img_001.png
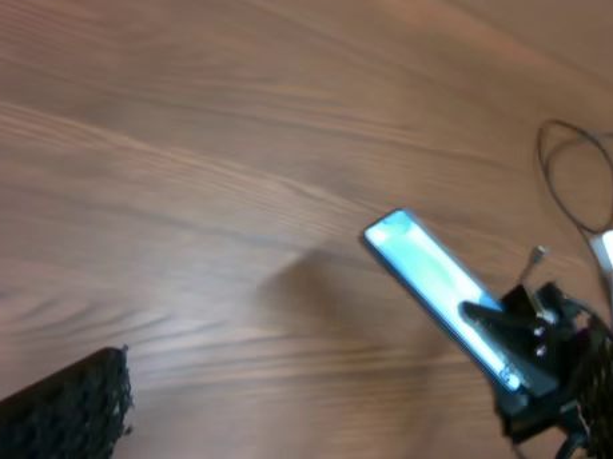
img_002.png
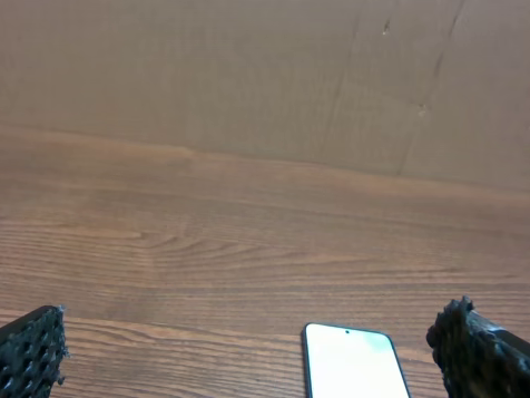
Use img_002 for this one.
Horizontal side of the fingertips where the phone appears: right
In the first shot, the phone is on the right.
